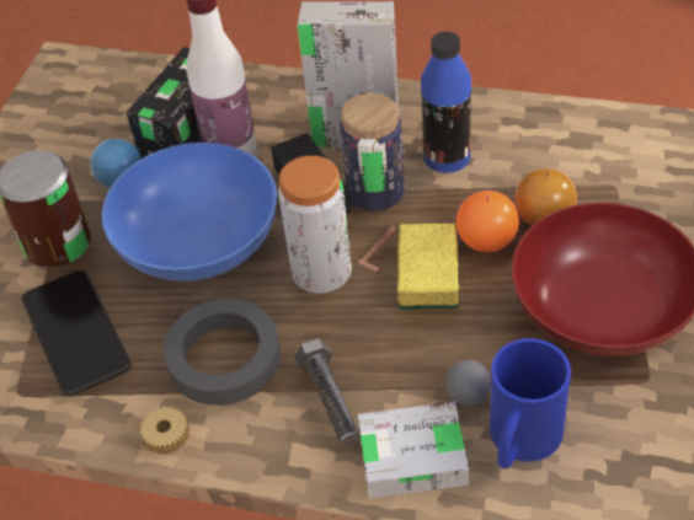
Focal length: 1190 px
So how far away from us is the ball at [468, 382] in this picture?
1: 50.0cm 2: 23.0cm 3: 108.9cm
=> 3
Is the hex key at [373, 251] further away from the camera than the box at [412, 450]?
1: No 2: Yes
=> 2
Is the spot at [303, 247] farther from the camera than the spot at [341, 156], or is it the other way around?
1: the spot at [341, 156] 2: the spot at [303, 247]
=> 1
